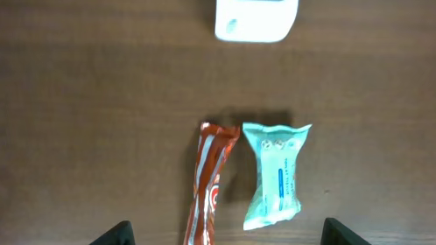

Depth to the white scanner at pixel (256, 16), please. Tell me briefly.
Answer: 317 mm from the camera.
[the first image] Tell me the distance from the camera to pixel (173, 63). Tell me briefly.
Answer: Estimated at 367 mm.
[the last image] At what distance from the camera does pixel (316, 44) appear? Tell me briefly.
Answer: Looks like 378 mm.
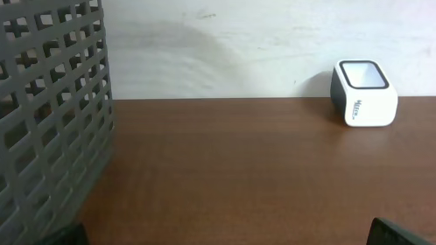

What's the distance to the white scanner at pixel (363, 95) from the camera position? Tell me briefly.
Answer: Approximately 481 mm.
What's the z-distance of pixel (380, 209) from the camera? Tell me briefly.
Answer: That's 327 mm.
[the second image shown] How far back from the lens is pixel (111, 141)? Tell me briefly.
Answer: Approximately 429 mm.
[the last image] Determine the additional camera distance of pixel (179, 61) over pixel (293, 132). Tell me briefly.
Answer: 116 mm more distance.
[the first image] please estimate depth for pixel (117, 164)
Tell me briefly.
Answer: About 353 mm from the camera.
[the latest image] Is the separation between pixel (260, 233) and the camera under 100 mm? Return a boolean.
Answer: False
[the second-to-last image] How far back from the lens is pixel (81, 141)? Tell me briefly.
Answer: Estimated at 353 mm.
